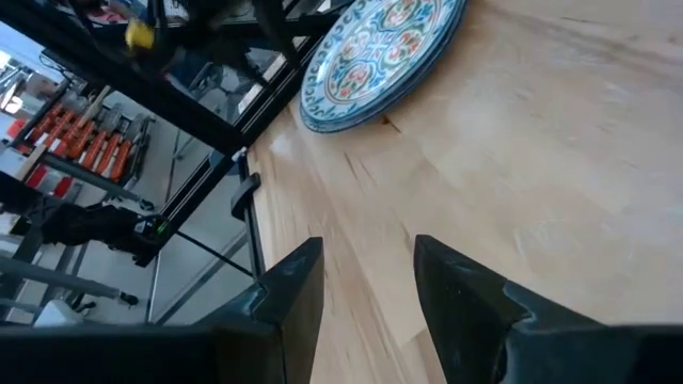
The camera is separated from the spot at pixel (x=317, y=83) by 0.402 meters.
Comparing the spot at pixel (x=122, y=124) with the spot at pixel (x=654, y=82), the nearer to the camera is the spot at pixel (x=654, y=82).
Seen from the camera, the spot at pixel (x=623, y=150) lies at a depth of 0.170 meters.
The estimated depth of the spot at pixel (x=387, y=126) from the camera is 0.313 meters.
